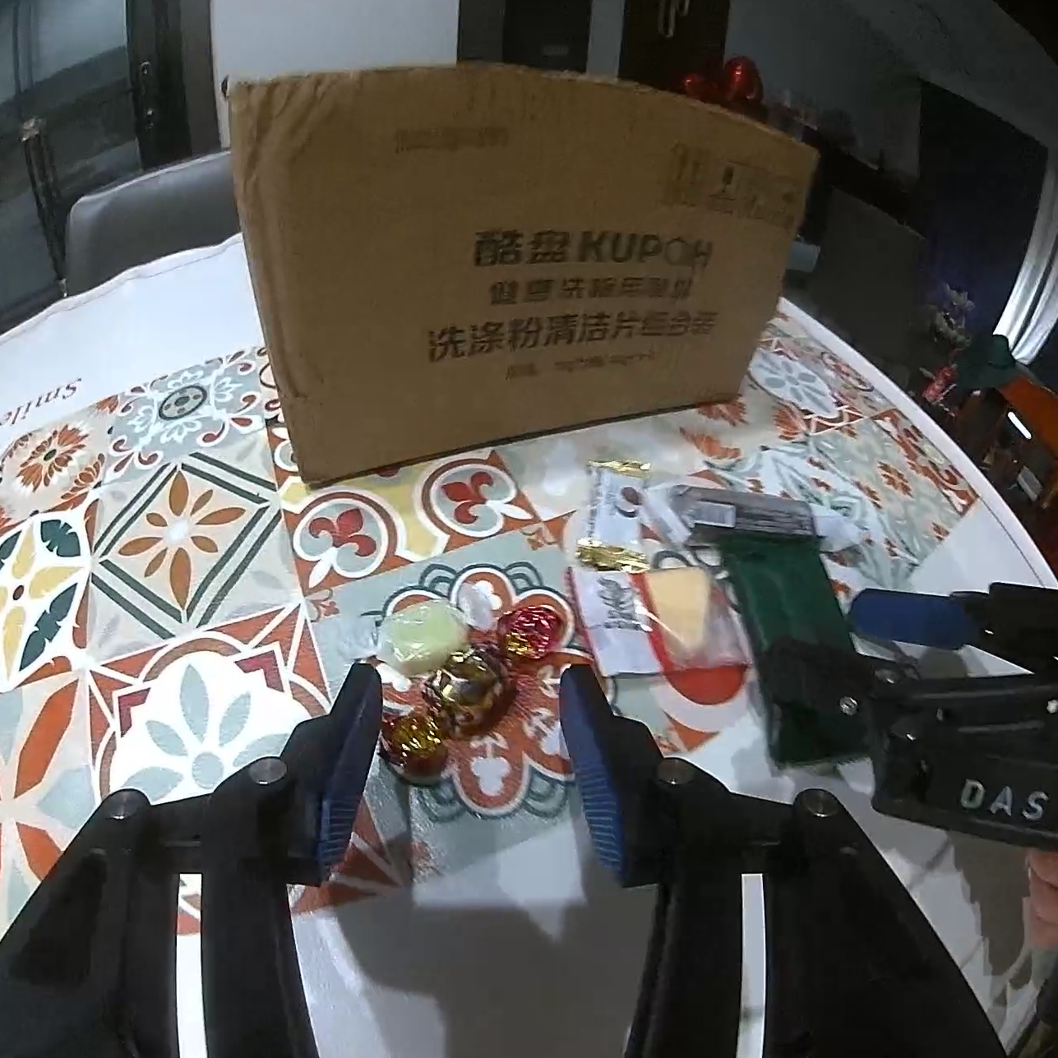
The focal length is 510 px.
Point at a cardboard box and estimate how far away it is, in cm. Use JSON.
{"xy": [482, 254], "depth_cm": 13.9}
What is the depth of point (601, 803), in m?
0.083
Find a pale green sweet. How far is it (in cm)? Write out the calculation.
Location: (418, 636)
Endpoints: (379, 657), (463, 619)
Size in the image = sqrt((463 - 379)**2 + (657 - 619)**2) = 92 px
Actual size ~ 2.8 cm
Distance from the camera = focal length * actual size / size in the image = 510 * 2.8 / 92 = 15.5 cm
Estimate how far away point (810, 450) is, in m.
0.231
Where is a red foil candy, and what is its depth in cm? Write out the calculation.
Location: (528, 633)
Endpoints: (496, 632), (561, 632)
Size in the image = 561 - 496 = 65 px
Actual size ~ 2.0 cm
Distance from the camera = focal length * actual size / size in the image = 510 * 2.0 / 65 = 15.7 cm
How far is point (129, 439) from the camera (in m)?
0.219
